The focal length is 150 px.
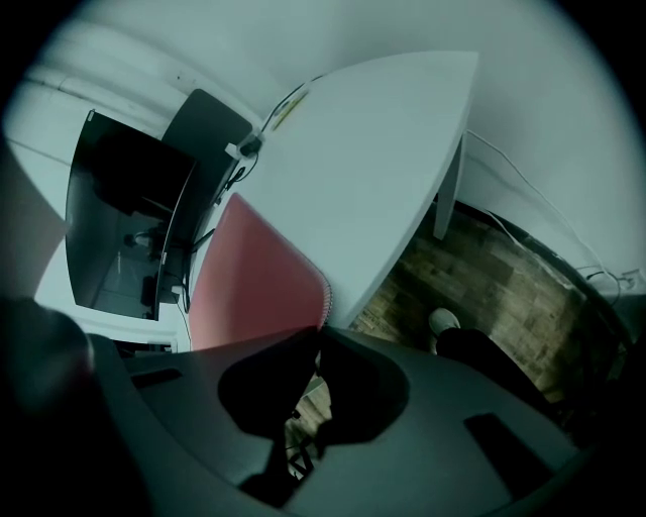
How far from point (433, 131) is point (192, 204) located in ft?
2.080

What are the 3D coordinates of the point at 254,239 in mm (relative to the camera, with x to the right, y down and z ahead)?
(-93, -20, 205)

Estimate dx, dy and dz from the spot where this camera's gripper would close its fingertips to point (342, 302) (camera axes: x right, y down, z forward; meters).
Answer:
(0.024, -0.015, 0.010)

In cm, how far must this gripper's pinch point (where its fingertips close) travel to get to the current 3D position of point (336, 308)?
2.6

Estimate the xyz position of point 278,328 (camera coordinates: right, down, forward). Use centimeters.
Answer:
(-4.3, 7.5, 14.2)

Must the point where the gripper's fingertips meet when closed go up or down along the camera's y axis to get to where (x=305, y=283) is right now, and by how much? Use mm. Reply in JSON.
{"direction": "up", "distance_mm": 26}

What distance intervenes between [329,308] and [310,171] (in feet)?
0.539

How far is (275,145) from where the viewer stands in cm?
27.9

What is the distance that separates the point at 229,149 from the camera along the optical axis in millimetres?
405

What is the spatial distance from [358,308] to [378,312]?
2.647ft

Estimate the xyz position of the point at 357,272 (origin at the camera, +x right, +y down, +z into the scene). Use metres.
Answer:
(0.029, 0.014, 0.116)

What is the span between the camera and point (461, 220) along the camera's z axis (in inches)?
25.56

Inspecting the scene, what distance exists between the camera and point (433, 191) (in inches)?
3.84

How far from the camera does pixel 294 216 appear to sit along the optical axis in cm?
17.6

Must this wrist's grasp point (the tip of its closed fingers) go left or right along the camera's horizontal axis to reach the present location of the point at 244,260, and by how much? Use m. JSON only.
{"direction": "left", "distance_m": 0.103}

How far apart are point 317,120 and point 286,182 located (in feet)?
0.427

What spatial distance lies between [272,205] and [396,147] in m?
0.174

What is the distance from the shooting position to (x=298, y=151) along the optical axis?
214 mm

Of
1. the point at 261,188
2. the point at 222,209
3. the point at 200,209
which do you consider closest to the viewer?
the point at 261,188

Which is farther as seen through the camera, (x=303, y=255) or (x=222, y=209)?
(x=222, y=209)

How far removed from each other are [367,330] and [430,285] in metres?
0.428

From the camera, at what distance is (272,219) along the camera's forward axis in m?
0.204

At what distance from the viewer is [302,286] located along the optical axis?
0.140 metres

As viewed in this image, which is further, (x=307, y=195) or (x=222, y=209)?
(x=222, y=209)

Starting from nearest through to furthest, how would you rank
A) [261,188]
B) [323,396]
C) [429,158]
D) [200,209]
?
[429,158] → [261,188] → [200,209] → [323,396]

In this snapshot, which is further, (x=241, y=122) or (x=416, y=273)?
(x=416, y=273)

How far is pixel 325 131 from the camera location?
188 mm
